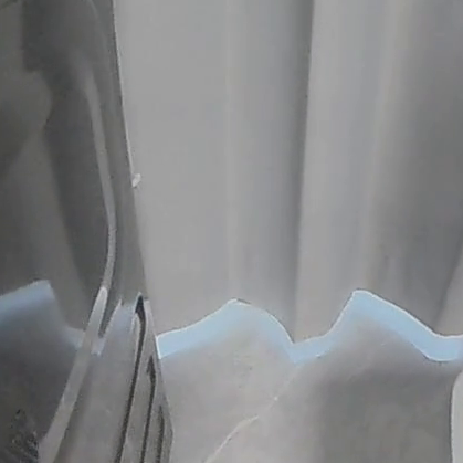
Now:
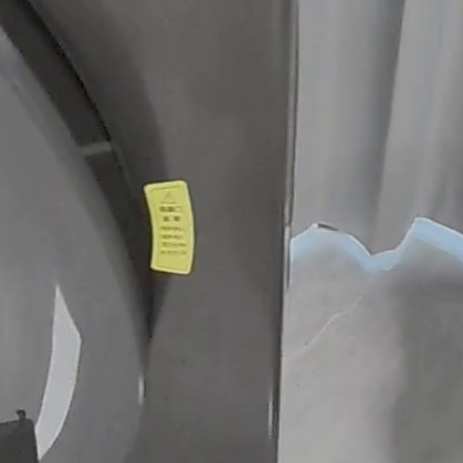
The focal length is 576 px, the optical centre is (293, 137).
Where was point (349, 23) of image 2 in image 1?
[251, 67]
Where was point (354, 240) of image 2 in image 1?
[274, 321]
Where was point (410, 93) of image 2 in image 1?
[330, 155]
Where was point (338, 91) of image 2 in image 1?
[244, 148]
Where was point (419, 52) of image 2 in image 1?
[339, 104]
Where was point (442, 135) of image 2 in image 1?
[381, 196]
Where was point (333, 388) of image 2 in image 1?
out of view
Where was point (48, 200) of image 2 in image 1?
out of view
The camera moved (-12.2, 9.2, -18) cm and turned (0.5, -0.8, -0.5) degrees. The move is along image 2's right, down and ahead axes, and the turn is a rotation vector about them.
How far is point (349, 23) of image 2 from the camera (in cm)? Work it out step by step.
In image 1: (251, 67)
Lens distortion: small
Corrected for the turn = (251, 67) rotated by (-0.5, 0.8, 0.5) degrees = (260, 72)
Shift in x = 260 − 349 = -89 px
Pixels from centre = 260 − 293 = -33 px
Depth = (focal length × move right − pixels from centre × move ahead) ÷ shift = (576 × (-12.2) − (-33) × (-18)) ÷ (-89) = (-7027.2 − 594) ÷ (-89) = -7621.2 ÷ (-89) = 85.6 cm
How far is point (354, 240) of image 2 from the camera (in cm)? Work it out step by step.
In image 1: (274, 321)
Lens distortion: too large to triangulate
Estimated depth ≈ 103.7 cm
